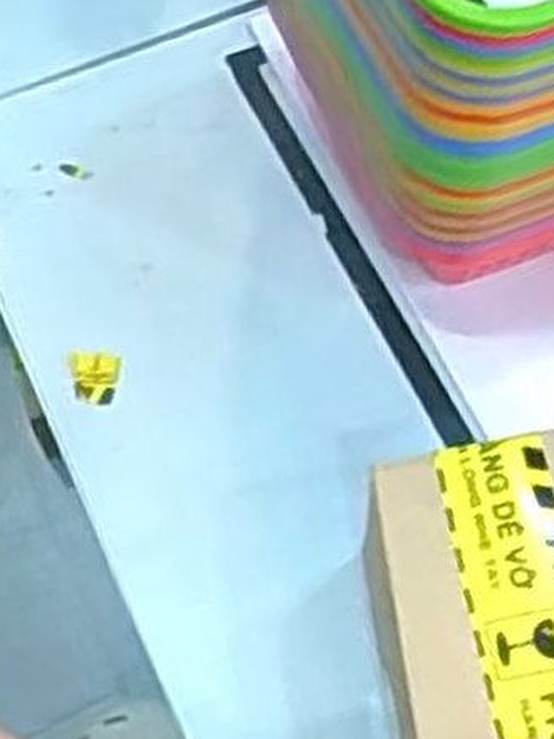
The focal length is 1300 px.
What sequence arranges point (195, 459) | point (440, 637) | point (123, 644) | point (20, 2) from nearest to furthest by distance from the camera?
point (440, 637) < point (195, 459) < point (20, 2) < point (123, 644)

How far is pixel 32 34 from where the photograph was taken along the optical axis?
2.631 feet

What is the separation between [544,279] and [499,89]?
0.718 feet

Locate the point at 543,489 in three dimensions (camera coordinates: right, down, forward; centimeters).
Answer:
(11.0, 5.0, 54.0)

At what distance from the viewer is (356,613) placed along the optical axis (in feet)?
2.056

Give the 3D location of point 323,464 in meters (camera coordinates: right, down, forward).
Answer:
(0.024, 0.048, 0.668)

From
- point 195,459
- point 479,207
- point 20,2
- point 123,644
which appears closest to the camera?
point 479,207

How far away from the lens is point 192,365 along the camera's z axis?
27.68 inches

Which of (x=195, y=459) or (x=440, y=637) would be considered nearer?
(x=440, y=637)

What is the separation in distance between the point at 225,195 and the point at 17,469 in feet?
2.739

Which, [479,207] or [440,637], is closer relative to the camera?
[440,637]

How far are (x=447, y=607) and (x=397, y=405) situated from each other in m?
0.177

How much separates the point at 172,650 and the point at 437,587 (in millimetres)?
156

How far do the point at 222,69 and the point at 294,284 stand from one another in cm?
15.6

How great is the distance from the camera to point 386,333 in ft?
2.346

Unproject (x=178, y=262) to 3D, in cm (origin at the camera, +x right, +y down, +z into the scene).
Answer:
(-5.4, -6.0, 73.0)

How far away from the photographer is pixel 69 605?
58.27 inches

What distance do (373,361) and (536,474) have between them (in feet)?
0.575

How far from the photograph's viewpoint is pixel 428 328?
0.704 m

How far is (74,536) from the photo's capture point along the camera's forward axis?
148.2cm

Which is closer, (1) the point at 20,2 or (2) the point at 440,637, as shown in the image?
(2) the point at 440,637

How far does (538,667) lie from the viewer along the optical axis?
20.21 inches

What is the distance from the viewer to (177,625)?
2.078 feet
